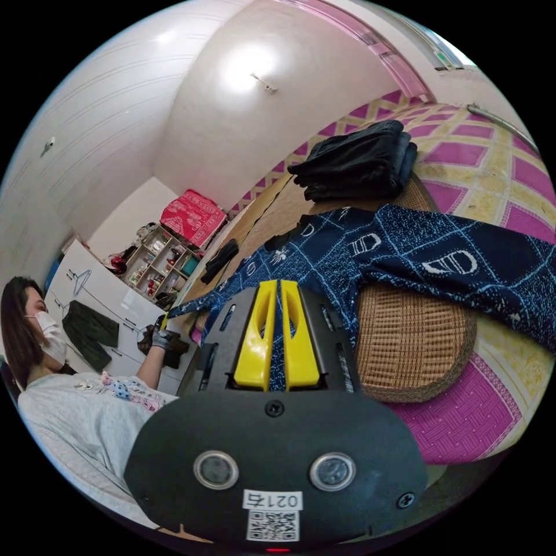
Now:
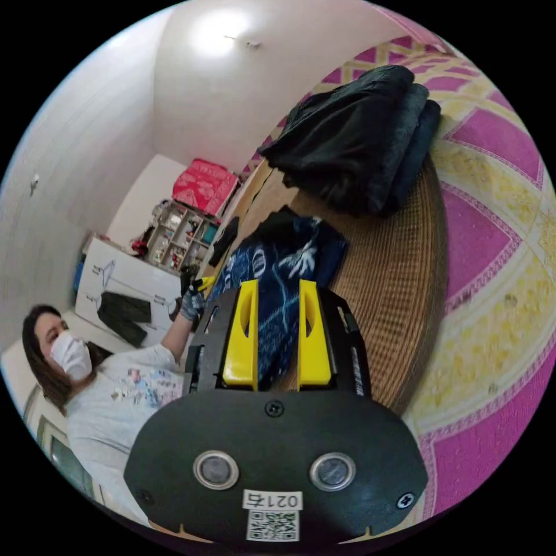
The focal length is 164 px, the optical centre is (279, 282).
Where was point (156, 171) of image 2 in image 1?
[149, 193]
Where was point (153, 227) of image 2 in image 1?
[135, 247]
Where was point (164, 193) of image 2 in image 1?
[150, 218]
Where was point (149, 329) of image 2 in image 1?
[114, 355]
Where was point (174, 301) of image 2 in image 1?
[145, 328]
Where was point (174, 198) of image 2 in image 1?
[162, 223]
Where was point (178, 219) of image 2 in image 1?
[161, 245]
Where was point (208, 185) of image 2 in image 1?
[197, 216]
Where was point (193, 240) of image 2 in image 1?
[173, 269]
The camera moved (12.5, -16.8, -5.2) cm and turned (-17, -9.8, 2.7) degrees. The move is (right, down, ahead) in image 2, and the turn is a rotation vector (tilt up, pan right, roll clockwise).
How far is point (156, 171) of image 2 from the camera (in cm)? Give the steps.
In image 1: (149, 193)
Lens distortion: too large to triangulate
Depth ≈ 239.5 cm
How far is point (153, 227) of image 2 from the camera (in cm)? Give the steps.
In image 1: (135, 247)
Lens distortion: too large to triangulate
Depth ≈ 243.4 cm
